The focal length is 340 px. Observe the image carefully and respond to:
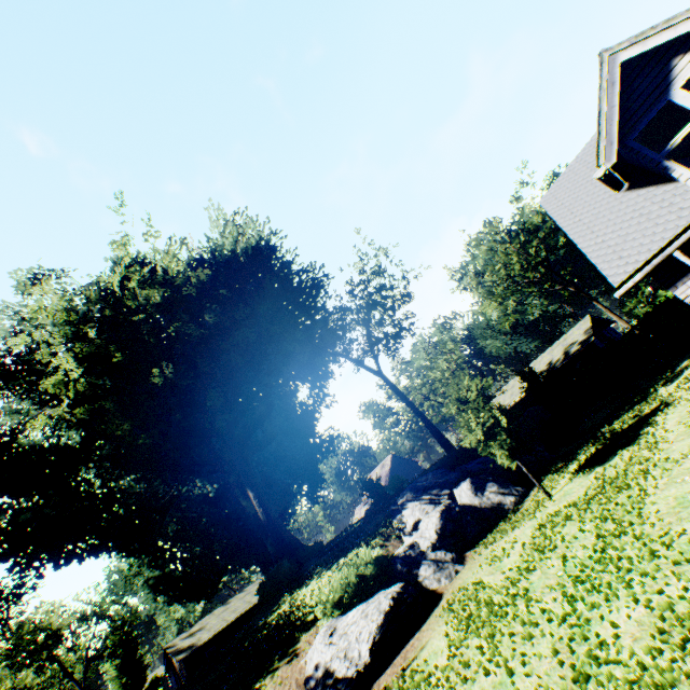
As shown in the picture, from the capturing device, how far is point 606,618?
4832 mm

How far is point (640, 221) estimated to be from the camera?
777 cm

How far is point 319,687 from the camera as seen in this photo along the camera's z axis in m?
8.69

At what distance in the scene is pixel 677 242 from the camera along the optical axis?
6625mm

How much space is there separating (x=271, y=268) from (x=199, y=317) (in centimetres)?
686

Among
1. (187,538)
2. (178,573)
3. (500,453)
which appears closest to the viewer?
(500,453)

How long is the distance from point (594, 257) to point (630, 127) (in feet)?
9.04

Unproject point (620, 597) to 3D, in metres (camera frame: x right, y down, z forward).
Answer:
(4.07, 3.74, 5.10)

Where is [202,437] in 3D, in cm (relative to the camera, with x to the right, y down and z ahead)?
(-975, 629, 2355)

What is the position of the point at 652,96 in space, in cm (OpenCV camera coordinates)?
(623, -503, 698)

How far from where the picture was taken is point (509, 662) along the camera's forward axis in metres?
5.55

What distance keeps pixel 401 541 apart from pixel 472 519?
316cm

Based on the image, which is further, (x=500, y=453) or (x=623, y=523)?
(x=500, y=453)

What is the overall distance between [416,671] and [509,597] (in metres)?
2.53

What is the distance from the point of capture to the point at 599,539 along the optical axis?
702 centimetres

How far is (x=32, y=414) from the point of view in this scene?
22.5m

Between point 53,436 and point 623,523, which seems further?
point 53,436

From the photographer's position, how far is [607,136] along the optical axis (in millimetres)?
7184

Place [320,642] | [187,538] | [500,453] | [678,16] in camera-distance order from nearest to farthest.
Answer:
[678,16], [320,642], [500,453], [187,538]

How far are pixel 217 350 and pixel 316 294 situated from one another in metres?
9.25

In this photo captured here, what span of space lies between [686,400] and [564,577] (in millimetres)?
7857

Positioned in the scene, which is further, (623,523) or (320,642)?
(320,642)

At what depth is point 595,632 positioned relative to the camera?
4.75 m
